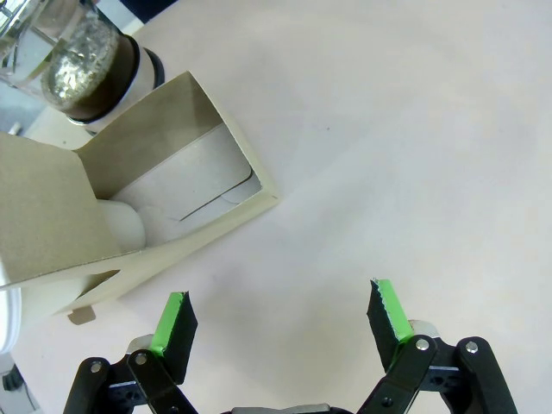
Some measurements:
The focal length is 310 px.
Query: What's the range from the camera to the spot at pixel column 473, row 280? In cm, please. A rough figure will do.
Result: I'd estimate 22cm.
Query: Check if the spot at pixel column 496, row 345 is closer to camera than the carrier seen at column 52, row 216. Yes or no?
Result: No
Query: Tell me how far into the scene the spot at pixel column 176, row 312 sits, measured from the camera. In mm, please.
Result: 120mm.
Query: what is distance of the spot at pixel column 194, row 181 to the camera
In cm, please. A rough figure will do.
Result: Roughly 26cm.
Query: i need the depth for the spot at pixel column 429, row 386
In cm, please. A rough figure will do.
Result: It's about 9cm away.
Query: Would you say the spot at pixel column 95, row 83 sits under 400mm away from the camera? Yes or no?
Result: Yes
